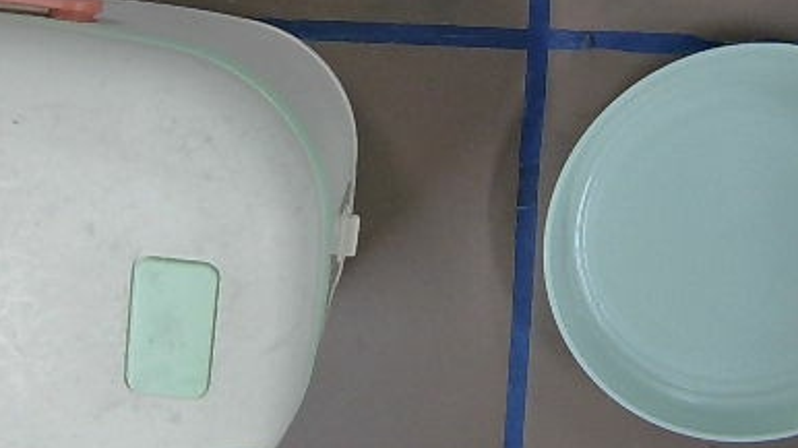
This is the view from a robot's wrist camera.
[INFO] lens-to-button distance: 299 mm
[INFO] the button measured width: 27 mm
